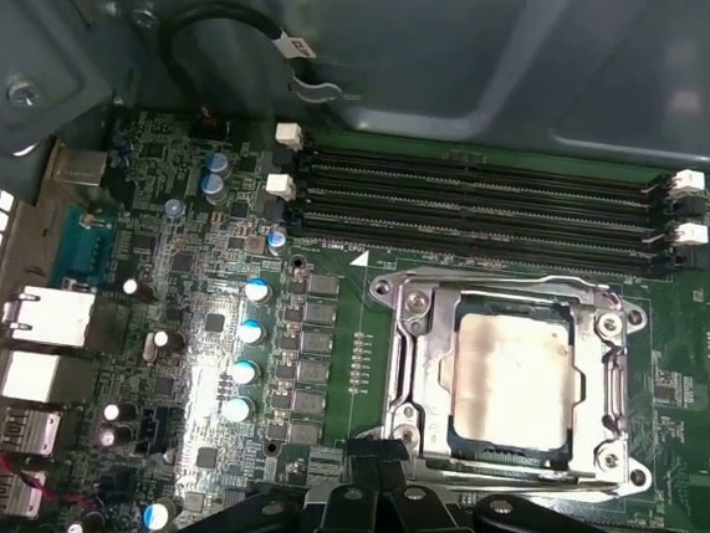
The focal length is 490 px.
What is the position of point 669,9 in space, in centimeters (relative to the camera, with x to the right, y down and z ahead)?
(8.3, -6.8, 13.0)

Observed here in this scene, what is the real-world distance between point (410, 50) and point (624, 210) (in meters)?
0.105

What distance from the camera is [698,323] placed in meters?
0.188

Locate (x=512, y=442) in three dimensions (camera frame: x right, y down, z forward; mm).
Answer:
(54, 60, 167)

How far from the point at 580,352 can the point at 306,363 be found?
0.098 m

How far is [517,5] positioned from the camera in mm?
137

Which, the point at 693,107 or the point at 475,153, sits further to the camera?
the point at 475,153

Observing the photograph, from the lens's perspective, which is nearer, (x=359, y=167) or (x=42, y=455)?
(x=42, y=455)

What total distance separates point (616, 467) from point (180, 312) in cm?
16.4

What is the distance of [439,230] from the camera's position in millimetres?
192

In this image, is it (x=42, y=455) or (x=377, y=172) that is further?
(x=377, y=172)

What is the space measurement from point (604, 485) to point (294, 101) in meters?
0.179

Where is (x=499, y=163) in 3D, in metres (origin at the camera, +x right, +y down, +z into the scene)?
(0.058, -0.042, 0.200)

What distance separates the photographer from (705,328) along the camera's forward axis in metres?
0.187

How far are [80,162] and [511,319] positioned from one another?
6.34 inches

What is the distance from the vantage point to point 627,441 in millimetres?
176

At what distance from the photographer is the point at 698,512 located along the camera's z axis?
0.561ft

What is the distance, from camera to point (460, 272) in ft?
0.615

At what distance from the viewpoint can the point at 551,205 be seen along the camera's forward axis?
19.4cm

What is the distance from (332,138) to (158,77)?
69 millimetres

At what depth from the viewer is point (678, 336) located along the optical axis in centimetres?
18.6
